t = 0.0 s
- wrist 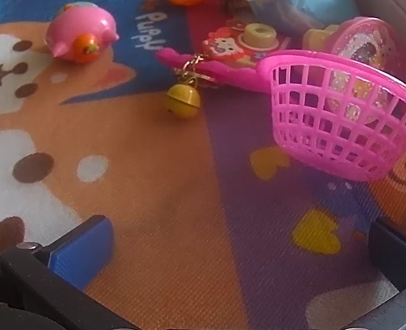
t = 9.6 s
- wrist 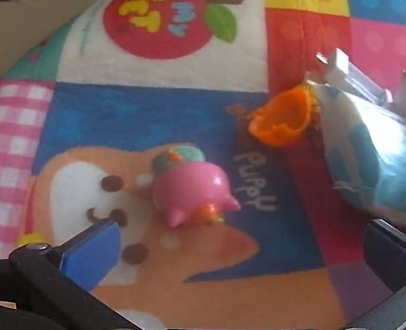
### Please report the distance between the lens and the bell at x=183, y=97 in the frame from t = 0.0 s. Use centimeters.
approx. 20.6cm

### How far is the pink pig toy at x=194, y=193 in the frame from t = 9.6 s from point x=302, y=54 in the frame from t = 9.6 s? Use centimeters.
approx. 22.7cm

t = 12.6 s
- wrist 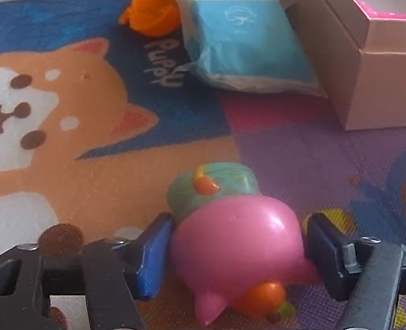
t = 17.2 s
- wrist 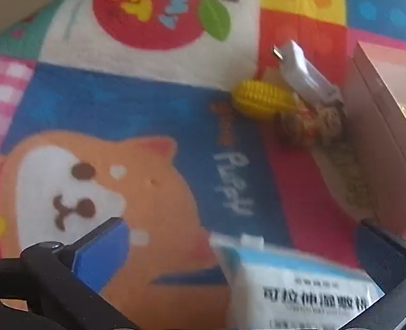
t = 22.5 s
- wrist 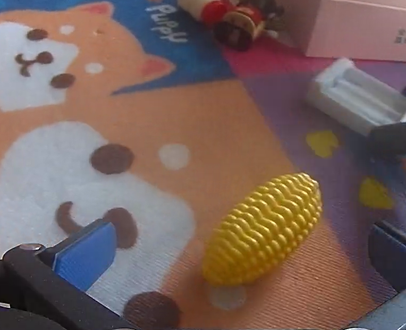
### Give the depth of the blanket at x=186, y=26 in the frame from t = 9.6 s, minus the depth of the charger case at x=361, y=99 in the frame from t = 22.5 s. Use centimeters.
15.3cm

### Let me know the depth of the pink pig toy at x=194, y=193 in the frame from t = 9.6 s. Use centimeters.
approx. 25.1cm

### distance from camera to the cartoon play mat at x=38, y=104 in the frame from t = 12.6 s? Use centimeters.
approx. 25.1cm

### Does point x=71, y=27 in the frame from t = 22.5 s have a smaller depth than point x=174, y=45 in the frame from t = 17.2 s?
yep

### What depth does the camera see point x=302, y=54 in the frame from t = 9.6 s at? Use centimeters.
approx. 39.7cm

